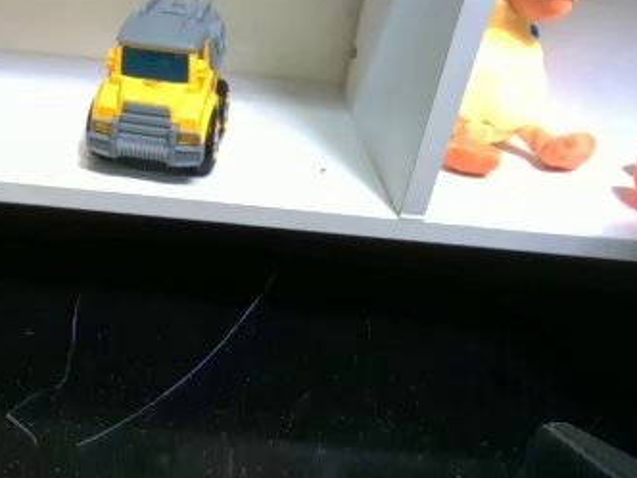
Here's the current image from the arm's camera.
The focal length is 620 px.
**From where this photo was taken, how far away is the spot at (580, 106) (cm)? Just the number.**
45.5

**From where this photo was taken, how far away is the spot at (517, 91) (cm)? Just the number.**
37.2

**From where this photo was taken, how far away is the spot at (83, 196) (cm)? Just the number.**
28.2

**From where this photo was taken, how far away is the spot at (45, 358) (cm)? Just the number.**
30.8

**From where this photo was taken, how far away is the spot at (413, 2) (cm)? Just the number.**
33.5

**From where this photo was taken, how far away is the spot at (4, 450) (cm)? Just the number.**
25.3

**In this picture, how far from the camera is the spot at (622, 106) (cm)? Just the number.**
46.1

